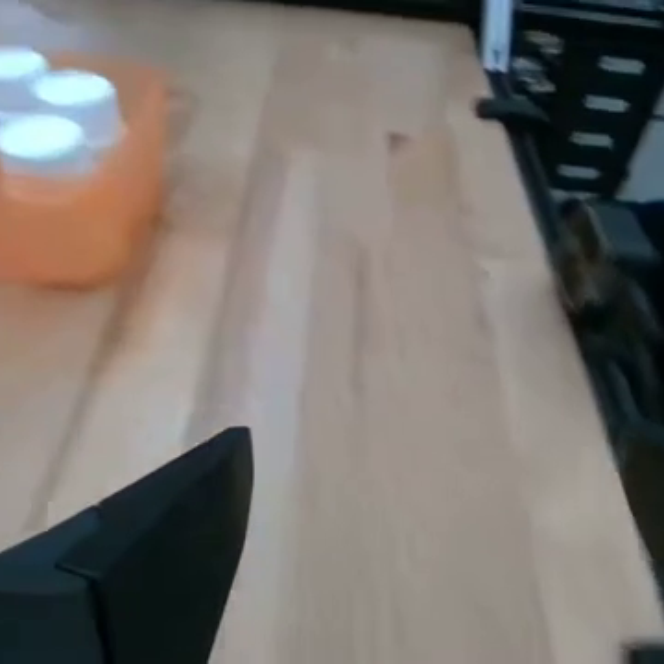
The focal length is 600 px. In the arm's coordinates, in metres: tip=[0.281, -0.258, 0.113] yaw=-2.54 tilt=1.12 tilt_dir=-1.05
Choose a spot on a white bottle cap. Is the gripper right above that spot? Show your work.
White bottle cap: pixel (74, 93)
Going straight down, the gripper lands at: (350, 650)
Offset right in the picture ≈ -0.147 m
Offset up in the picture ≈ 0.215 m
Picture right, in the arm's axes = (cos(yaw), sin(yaw)) = (cos(-2.54), sin(-2.54)) = (-0.824, -0.566)
Picture up, in the arm's axes = (-sin(yaw), cos(yaw)) = (0.566, -0.824)
Move = offset right × picture right + offset up × picture up = -0.147 × (-0.824, -0.566) + 0.215 × (0.566, -0.824) = (0.243, -0.094) m
New position = tip + move = (0.281, -0.258) + (0.243, -0.094) = (0.524, -0.352) m
Length of the move = √(0.243² + (-0.094)²) = 0.261 m
Lined up (within 0.02 m)? 0.261 ≥ 0.02, so no
